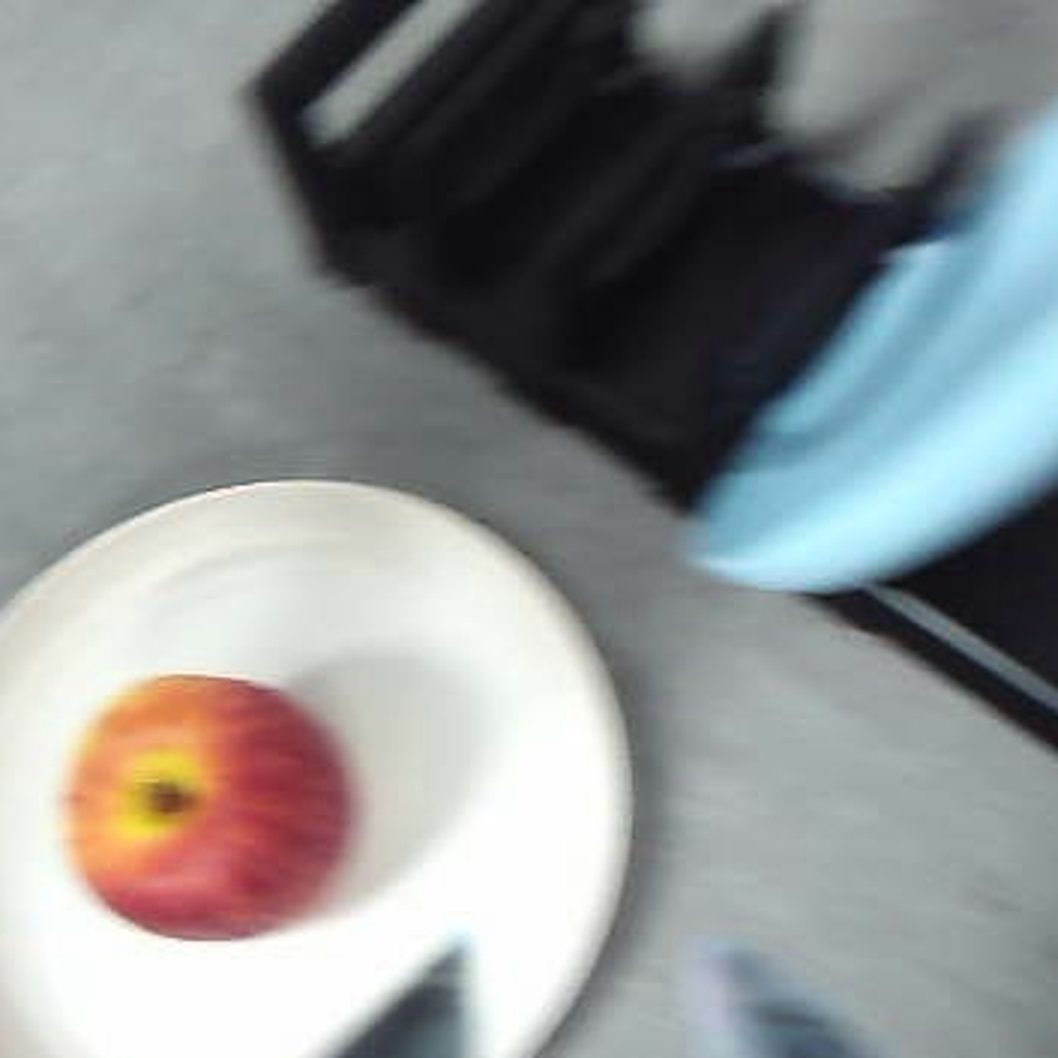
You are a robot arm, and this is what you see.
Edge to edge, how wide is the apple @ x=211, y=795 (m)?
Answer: ~0.070 m
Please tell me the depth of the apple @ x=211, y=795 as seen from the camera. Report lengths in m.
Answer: ~0.329 m
